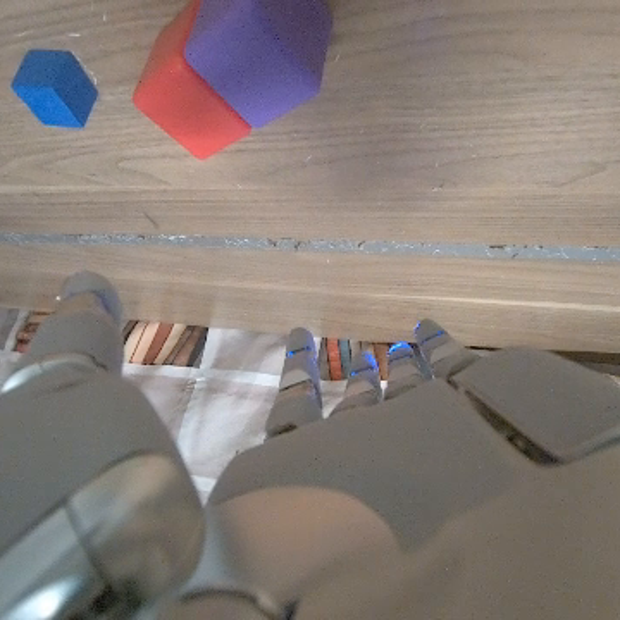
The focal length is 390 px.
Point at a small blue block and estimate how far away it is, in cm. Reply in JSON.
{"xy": [55, 90], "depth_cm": 20.0}
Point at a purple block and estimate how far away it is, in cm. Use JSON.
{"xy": [257, 42], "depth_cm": 13.7}
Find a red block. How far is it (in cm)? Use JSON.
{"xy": [192, 105], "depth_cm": 16.4}
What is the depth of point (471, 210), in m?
0.27
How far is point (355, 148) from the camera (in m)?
0.24
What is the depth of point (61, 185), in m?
0.33
